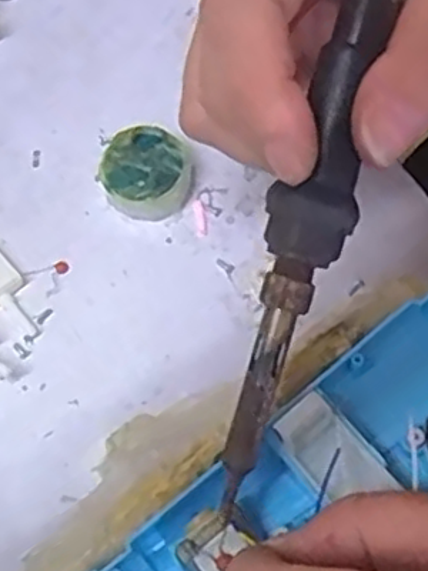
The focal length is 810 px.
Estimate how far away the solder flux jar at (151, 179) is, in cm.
30.6
